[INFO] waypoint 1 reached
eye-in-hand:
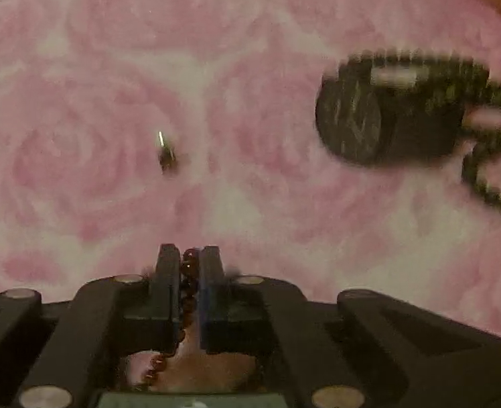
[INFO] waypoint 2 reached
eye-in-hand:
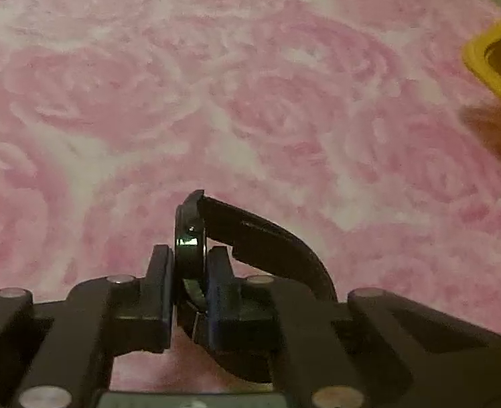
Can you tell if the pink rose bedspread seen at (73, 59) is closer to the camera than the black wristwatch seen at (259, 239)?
nope
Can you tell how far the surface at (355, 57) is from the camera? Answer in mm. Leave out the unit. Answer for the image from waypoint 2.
372
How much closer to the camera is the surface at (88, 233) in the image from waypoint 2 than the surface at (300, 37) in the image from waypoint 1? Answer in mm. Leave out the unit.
87
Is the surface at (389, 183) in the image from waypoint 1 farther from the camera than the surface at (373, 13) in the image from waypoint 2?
nope
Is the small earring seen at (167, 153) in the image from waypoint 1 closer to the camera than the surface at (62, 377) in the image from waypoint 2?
nope
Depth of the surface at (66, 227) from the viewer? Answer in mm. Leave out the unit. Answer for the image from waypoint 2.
217
